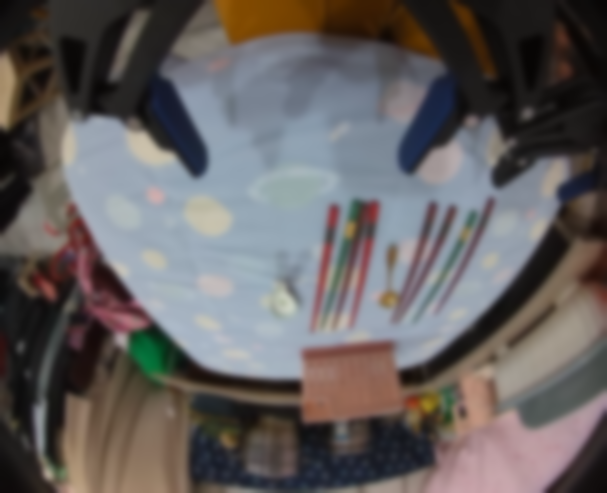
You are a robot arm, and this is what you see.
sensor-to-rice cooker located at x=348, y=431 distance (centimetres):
79.8
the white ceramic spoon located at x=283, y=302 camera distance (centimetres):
30.2
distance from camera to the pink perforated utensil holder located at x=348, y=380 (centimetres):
36.3
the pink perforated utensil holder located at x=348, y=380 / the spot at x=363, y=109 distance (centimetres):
41.3
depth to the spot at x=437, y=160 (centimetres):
17.3
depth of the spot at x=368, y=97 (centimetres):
14.1
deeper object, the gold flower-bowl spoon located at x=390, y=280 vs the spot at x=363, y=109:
gold flower-bowl spoon located at x=390, y=280
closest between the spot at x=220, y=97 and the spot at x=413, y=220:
spot at x=220, y=97
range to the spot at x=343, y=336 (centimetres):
38.6
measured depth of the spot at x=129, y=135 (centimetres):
14.8
